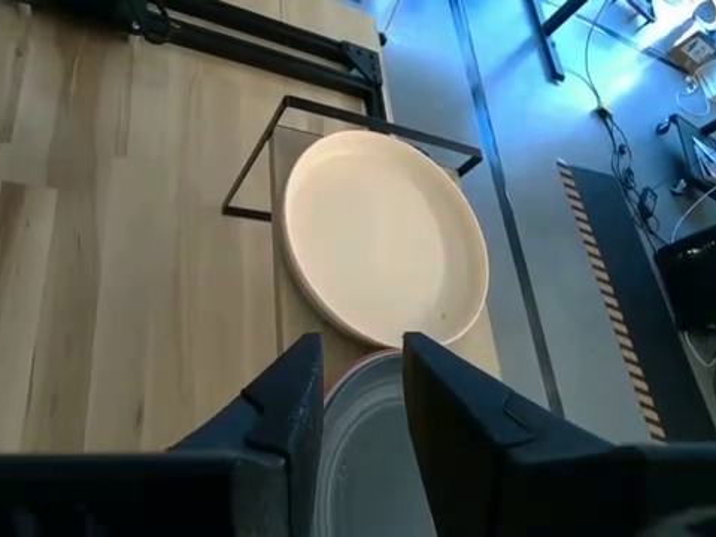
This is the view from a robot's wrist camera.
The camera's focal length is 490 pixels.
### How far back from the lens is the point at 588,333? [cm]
~220.6 cm

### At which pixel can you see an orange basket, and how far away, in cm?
not in this picture

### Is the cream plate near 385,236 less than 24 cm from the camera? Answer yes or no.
no

